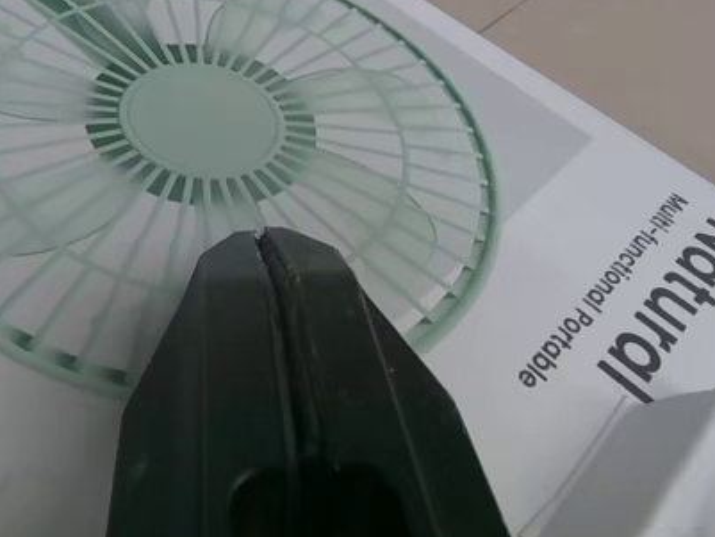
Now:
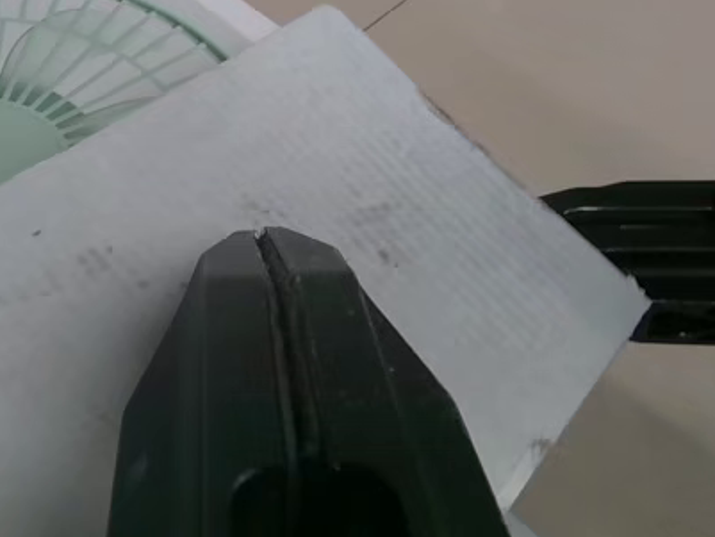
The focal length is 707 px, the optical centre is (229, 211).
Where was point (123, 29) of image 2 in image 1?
[305, 9]
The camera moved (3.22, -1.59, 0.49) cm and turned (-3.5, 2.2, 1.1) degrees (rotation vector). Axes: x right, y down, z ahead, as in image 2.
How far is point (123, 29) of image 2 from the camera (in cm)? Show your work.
Same point in image 1: (305, 9)
Lens distortion: small
Corrected for the turn = (305, 9) rotated by (3.5, -2.2, -1.1) degrees = (274, -39)
Shift in x = 274 - 123 = 151 px
Pixels from centre = 274 - 229 = 45 px
Depth = (focal length * move right - pixels from centre * move ahead) / shift = (707 * 3.22 - 45 * 0.49) / 151 = (2276.54 - 22.05) / 151 = 2254.49 / 151 = 14.9 cm
